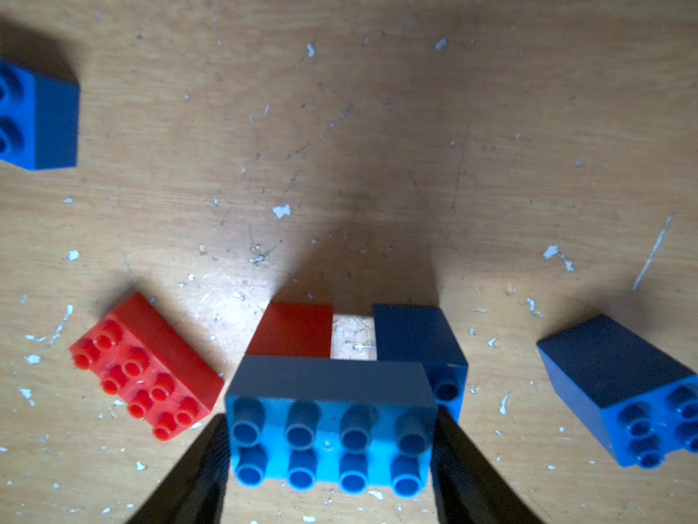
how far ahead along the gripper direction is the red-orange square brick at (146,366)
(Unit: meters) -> Close to 0.035 meters.
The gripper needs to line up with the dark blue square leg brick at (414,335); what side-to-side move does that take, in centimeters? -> About 3.6 centimeters right, I think.
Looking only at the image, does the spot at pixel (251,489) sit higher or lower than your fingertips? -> The spot at pixel (251,489) is lower in the image.
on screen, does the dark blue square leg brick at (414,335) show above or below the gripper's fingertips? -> The dark blue square leg brick at (414,335) appears above the gripper's fingertips in the image.
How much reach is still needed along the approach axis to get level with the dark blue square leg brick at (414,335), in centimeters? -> About 2.8 centimeters, forward only.
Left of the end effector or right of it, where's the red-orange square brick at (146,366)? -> Left, as far as I can tell.
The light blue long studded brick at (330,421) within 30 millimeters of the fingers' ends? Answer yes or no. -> yes
